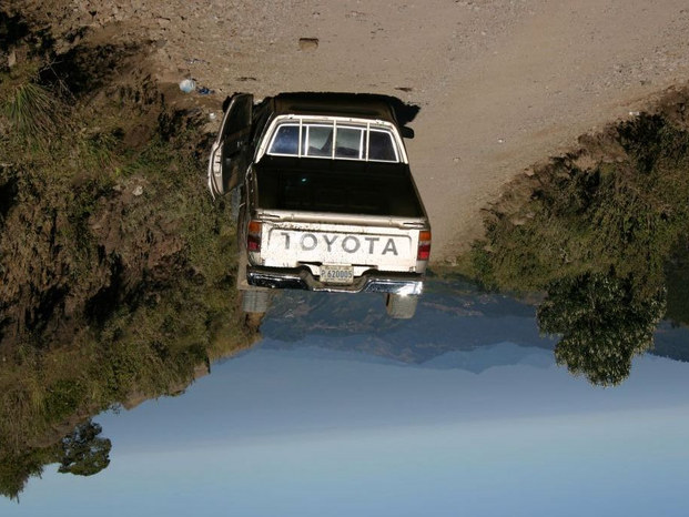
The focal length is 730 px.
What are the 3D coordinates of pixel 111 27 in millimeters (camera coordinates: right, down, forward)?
(-2958, -2938, 9354)

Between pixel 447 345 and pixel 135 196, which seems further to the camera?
pixel 447 345

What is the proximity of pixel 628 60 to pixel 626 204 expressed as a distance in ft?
8.05

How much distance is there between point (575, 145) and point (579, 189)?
721 mm

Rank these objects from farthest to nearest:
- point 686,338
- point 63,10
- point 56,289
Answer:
point 686,338 > point 56,289 > point 63,10

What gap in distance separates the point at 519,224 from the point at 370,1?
16.8ft

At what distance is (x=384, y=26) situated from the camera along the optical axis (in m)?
9.19

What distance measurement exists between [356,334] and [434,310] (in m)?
1.84

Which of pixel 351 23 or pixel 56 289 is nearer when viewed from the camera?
pixel 351 23

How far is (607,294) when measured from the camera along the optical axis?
11622 mm

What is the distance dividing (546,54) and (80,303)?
772 centimetres

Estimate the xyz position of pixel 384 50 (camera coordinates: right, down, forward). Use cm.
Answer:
(52, -270, 946)

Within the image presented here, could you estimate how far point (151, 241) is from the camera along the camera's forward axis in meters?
11.7

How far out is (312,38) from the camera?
30.4ft

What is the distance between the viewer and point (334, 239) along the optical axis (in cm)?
841

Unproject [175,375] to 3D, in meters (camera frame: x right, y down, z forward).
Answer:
(-2.82, 1.96, 12.31)

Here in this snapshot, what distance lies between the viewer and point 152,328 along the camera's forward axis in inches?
461

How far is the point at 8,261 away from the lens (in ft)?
34.5

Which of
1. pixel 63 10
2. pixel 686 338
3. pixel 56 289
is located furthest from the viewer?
pixel 686 338

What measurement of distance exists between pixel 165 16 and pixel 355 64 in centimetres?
245

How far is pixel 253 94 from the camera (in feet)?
33.3

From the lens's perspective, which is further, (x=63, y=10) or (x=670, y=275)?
(x=670, y=275)

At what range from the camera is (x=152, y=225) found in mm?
11512
